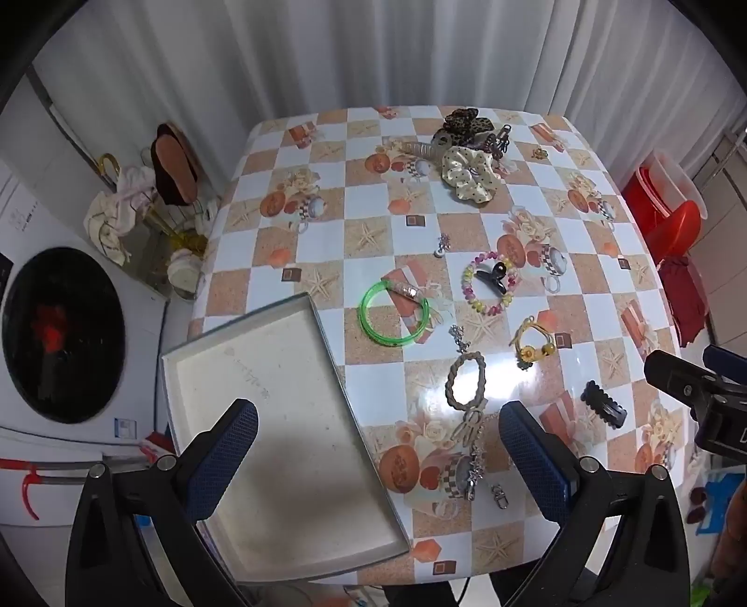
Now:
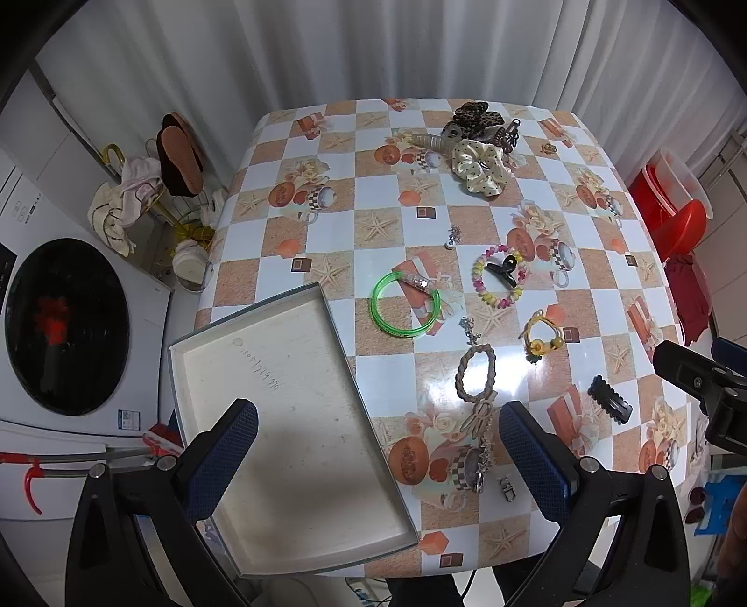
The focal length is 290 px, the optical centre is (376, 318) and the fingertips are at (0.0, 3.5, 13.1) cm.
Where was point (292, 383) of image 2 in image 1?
[283, 392]
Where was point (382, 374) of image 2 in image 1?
[371, 383]
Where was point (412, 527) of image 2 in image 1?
[403, 535]
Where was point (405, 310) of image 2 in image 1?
[394, 319]
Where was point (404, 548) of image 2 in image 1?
[396, 556]
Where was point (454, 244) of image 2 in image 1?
[443, 252]
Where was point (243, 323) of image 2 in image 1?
[235, 332]
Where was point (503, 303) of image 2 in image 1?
[493, 310]
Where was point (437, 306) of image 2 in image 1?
[427, 314]
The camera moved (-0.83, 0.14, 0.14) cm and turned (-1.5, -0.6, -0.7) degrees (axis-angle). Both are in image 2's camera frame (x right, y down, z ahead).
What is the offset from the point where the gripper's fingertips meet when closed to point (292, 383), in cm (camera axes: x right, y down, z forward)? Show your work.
Same point in image 1: (283, 392)
Lens distortion: small
With the camera's turn undone = (283, 392) rotated by (1.5, 0.6, 0.7) degrees = (286, 383)
Disparity in x = 286 − 292 = -6 px, too small to triangulate
Depth by eye ≈ 29.5 cm
Right of the camera ≈ -9.0 cm
Down from the camera ≈ 6.9 cm
From the fingertips = (right, down, depth) − fingertips = (-9.0, 6.9, 29.5) − (0.0, 3.5, 13.1) = (-9.0, 3.4, 16.4) cm
Between the fingers? no
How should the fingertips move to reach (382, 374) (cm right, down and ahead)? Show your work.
Same point in image 1: (371, 383)
Lens distortion: small
With the camera's turn undone = (371, 383) rotated by (1.5, 0.6, 0.7) degrees = (373, 375)
Disparity in x = 373 − 382 = -9 px, too small to triangulate
Depth by eye ≈ 30.1 cm
Right of the camera ≈ 0.5 cm
Down from the camera ≈ 5.9 cm
From the fingertips = (right, down, depth) − fingertips = (0.5, 5.9, 30.1) − (0.0, 3.5, 13.1) = (0.5, 2.4, 17.0) cm
Between the fingers? no
